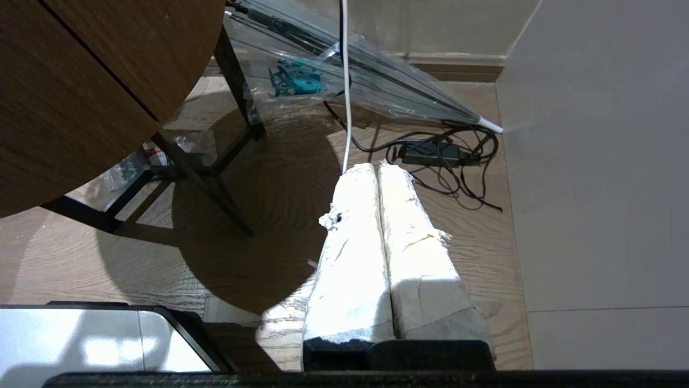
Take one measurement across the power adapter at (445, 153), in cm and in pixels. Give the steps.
True span ≈ 12.3 cm
Opposite edges: (399, 152), (473, 154)
Span in the image = √((473 - 399)² + (154 - 152)²) = 74 px
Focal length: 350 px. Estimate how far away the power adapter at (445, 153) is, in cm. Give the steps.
Depth = focal length · true span / span in the image = 350 · 12.3 / 74 = 58.2 cm
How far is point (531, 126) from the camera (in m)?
0.476
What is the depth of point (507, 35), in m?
0.555
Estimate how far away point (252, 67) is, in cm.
56.5
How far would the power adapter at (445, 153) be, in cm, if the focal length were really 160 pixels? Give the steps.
Depth = focal length · true span / span in the image = 160 · 12.3 / 74 = 26.6 cm
